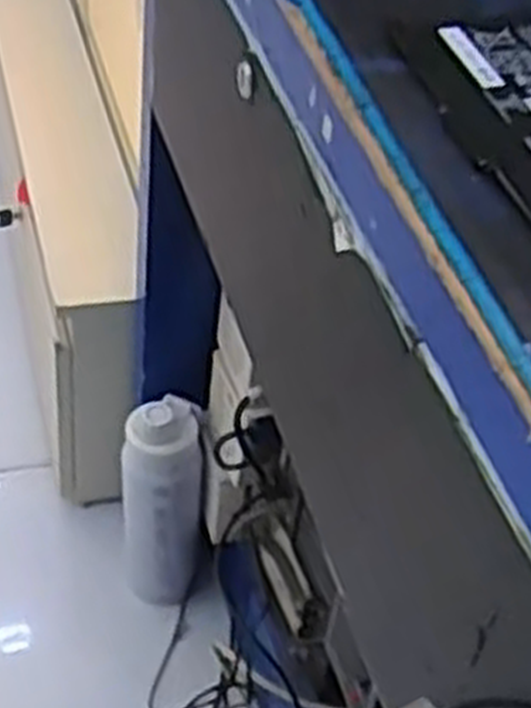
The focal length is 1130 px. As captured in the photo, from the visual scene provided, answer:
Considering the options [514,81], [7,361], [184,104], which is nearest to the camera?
[514,81]

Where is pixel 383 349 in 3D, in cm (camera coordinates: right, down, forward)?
(10.0, -0.4, 97.2)

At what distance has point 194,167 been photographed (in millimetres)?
961

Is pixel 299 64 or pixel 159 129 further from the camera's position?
pixel 159 129

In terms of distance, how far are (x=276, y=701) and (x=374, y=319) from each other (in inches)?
13.94

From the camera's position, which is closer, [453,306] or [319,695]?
[453,306]

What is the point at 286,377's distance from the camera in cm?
101.3

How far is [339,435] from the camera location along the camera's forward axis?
99.9cm

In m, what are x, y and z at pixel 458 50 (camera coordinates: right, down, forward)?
(0.087, -0.137, 0.518)

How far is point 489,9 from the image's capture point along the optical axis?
0.56m

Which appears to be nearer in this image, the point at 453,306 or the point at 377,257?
the point at 453,306

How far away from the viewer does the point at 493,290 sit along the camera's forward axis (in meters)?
0.41

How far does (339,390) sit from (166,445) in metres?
0.18

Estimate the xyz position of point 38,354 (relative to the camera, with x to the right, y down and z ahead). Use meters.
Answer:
(-0.237, 0.001, 1.172)

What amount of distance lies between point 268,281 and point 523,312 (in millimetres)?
607

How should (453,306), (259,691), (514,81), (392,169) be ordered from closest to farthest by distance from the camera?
1. (453,306)
2. (392,169)
3. (514,81)
4. (259,691)

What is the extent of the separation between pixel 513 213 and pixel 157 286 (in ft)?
2.15

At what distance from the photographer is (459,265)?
1.348 ft

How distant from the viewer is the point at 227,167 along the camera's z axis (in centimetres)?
95.0

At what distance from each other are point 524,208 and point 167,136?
0.56 m

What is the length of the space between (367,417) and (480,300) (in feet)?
1.94

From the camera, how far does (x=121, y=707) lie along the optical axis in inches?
44.75

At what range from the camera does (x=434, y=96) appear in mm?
494
